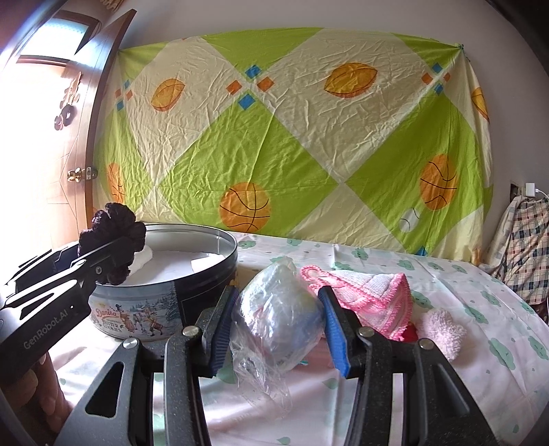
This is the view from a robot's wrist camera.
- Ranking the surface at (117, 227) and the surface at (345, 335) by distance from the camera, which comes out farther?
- My answer is the surface at (117, 227).
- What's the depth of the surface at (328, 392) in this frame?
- It's 13.7cm away.
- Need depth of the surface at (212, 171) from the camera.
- It's roughly 54.9cm from the lens.
